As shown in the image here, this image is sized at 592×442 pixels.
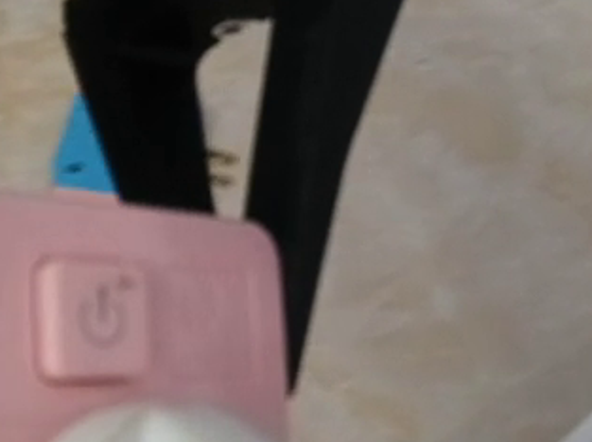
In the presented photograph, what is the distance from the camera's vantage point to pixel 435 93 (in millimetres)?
453

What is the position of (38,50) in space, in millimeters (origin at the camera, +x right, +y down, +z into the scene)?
(-123, -82, 452)

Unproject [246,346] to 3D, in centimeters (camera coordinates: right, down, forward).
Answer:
(-0.6, 1.5, 11.1)

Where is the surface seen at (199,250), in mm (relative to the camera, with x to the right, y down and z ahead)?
(-11, 3, 109)

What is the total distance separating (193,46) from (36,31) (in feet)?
1.077

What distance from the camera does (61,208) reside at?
0.097 metres

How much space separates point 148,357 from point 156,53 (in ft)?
0.227

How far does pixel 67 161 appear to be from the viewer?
39.3cm

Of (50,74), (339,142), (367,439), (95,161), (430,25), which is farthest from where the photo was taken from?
(430,25)

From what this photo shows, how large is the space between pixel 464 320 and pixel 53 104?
0.207 m

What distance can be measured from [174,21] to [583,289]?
286 millimetres

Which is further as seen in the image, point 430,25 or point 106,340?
point 430,25

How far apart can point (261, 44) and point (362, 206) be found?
0.107m

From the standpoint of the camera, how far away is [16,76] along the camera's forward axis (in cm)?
44.0

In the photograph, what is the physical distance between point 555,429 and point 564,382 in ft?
0.071

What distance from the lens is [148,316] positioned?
0.331 feet

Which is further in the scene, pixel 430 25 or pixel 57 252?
pixel 430 25

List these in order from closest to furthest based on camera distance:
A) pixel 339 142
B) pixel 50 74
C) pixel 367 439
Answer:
1. pixel 339 142
2. pixel 367 439
3. pixel 50 74

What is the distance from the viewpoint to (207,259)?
109 mm

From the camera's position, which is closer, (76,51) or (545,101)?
(76,51)

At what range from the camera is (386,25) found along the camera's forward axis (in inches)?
4.91

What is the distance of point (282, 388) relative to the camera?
0.114 m

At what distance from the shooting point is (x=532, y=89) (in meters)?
0.459
